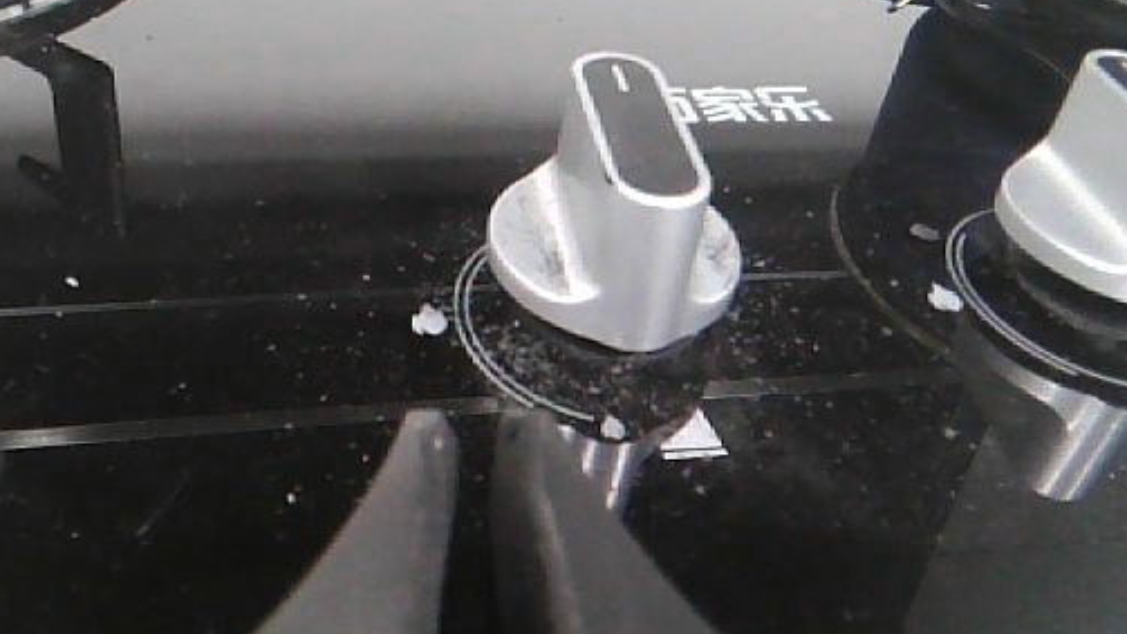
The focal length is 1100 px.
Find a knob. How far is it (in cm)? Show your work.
Location: (610, 245)
Edges: (569, 331), (684, 123)
Span in pixels = √((684 − 569)² + (331 − 123)²) = 238 px
True span ≈ 3.9 cm
Depth = focal length × true span / span in pixels = 1100 × 3.9 / 238 = 18.0 cm
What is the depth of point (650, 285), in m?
0.17
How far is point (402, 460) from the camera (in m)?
0.10
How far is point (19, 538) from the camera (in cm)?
15.3
